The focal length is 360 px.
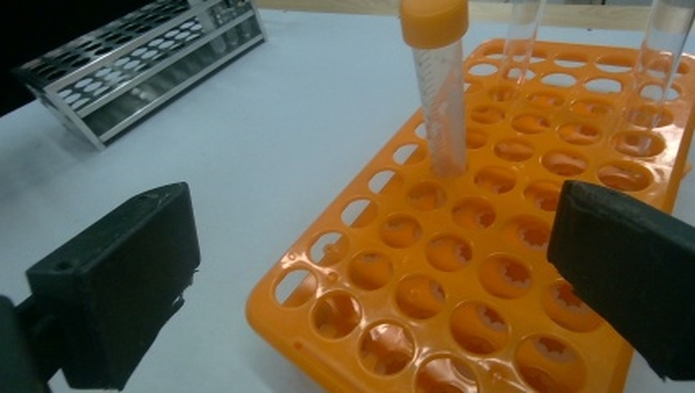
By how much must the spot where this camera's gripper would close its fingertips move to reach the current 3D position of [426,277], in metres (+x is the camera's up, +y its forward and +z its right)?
(-0.025, 0.024, 0.022)

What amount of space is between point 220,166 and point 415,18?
23.2 centimetres

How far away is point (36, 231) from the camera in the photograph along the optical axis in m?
0.29

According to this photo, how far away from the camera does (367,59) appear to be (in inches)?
14.60

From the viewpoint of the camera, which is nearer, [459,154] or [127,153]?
[459,154]

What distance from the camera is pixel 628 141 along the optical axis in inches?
6.38

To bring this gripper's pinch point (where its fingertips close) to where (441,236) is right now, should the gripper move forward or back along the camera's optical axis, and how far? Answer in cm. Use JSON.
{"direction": "forward", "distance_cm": 3.6}

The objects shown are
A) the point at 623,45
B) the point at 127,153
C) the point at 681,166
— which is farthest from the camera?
the point at 127,153

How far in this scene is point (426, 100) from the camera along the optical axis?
0.14 meters

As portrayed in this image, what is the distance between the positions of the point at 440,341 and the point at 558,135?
12.0 cm

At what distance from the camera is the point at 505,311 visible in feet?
0.39

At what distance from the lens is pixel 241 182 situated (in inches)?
10.92

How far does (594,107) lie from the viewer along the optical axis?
182 millimetres

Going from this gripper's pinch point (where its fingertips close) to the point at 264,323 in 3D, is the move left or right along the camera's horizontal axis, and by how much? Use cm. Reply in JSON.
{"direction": "left", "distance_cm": 4.1}

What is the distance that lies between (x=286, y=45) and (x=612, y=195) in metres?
0.43

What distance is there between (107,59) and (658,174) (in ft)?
1.39

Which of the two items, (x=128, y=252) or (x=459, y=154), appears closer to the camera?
(x=128, y=252)

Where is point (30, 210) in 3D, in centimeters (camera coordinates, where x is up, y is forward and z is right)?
(-1.3, 31.3, -28.0)

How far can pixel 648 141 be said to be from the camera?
0.520ft

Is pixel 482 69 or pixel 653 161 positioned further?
pixel 482 69

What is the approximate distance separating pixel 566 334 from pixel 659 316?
0.178 ft

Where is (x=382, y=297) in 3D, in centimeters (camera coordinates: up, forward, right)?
(-3.8, 13.4, 1.3)

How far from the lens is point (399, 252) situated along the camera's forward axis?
145mm

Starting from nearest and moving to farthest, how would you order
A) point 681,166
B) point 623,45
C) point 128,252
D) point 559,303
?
point 128,252
point 559,303
point 681,166
point 623,45

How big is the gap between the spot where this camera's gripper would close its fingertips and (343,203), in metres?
0.06

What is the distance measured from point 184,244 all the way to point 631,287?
9.2 centimetres

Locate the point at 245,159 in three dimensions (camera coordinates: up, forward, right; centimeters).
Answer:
(3.1, 29.7, -8.5)
